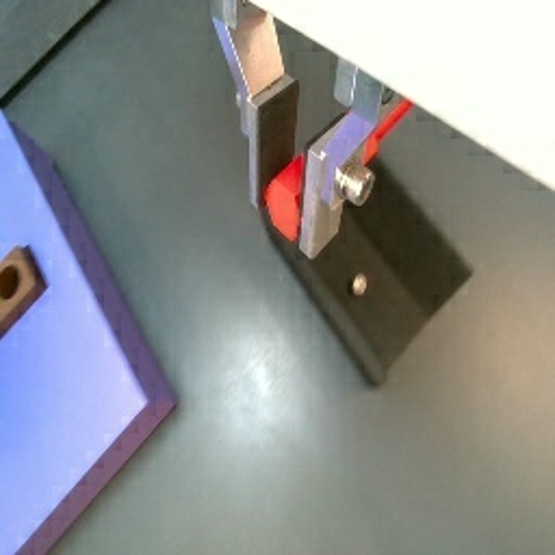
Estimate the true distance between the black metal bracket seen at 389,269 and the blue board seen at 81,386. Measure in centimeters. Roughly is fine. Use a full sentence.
Going straight from the black metal bracket seen at 389,269 to the blue board seen at 81,386 covers 23 centimetres.
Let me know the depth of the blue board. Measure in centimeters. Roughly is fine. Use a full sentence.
Judging by eye, the blue board is 22 centimetres from the camera.
